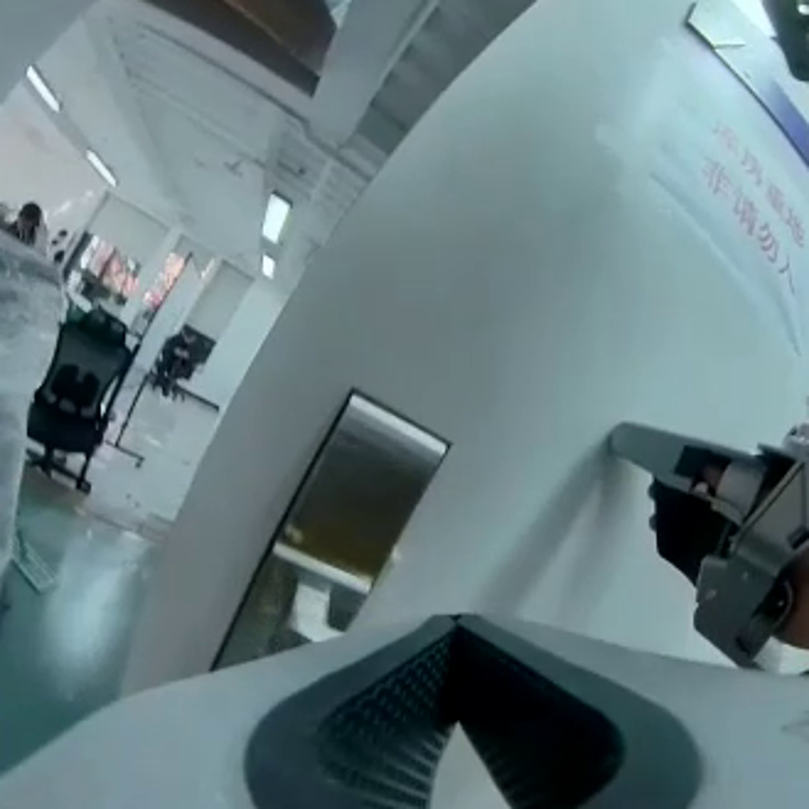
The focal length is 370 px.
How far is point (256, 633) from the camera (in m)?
0.200
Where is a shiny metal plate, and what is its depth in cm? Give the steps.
Pixel: (350, 524)
Edge pixels: (278, 523), (377, 577)
Size in the image = √((377 − 278)² + (577 − 523)²) = 113 px
True size ≈ 6.8 cm
Distance from the camera = focal length × true size / size in the image = 370 × 6.8 / 113 = 22.3 cm
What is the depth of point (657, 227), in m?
0.256
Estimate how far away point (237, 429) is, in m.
0.199
